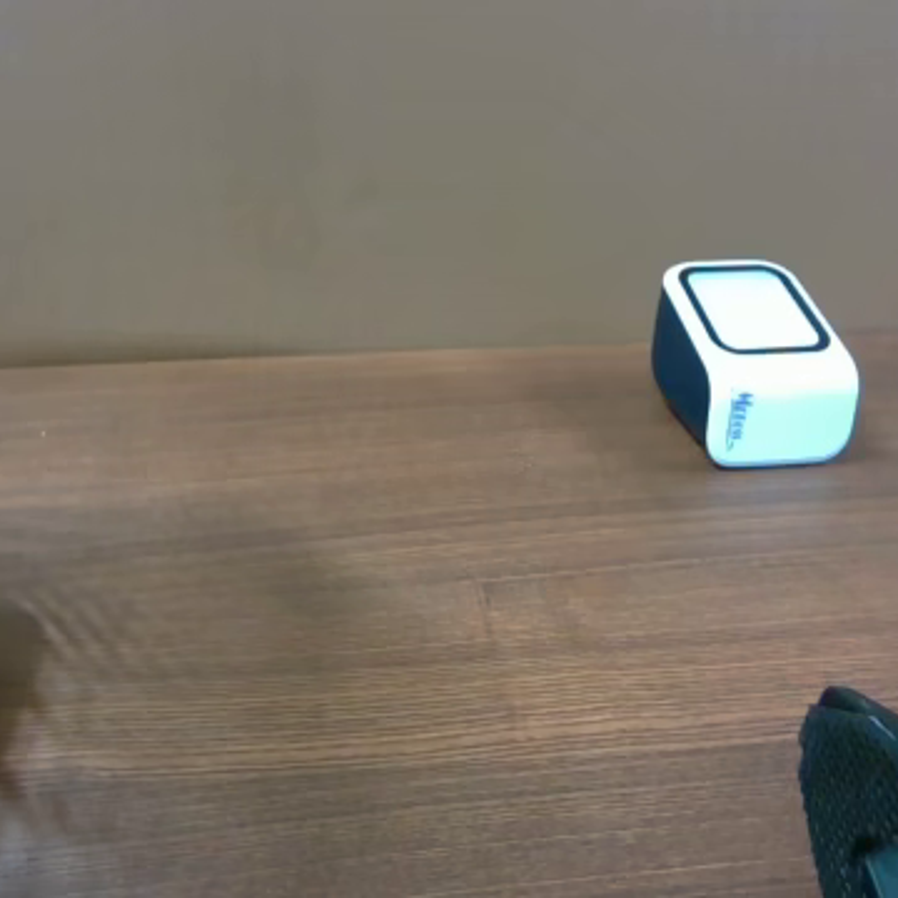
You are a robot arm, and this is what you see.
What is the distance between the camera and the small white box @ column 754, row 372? about 450 mm
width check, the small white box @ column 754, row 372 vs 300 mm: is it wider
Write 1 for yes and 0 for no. 0
